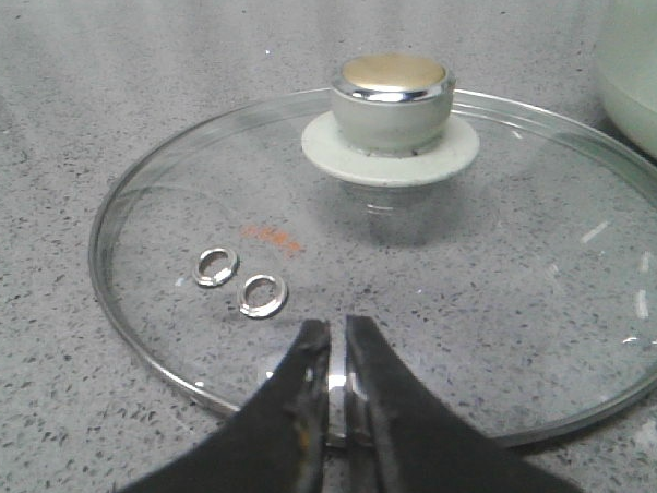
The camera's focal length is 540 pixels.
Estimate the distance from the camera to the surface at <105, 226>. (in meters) Around 0.238 metres
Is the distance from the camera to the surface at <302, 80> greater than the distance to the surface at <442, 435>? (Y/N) Y
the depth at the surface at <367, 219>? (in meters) Around 0.236 metres
